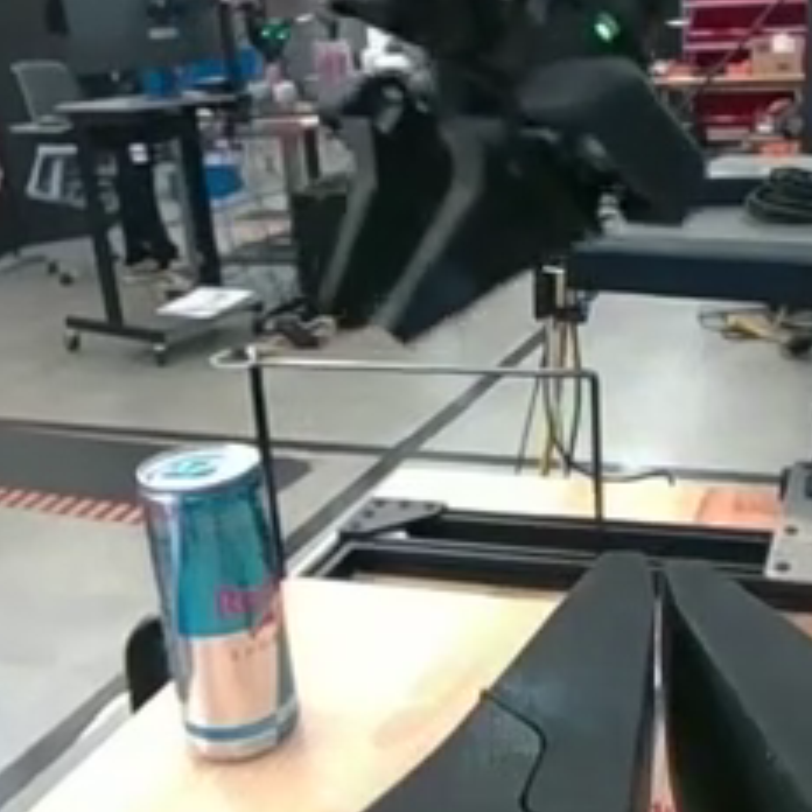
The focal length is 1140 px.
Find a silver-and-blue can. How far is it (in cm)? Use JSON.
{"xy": [204, 484], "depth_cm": 47.7}
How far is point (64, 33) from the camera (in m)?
4.001
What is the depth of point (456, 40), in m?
0.390
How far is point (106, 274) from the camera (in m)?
4.471
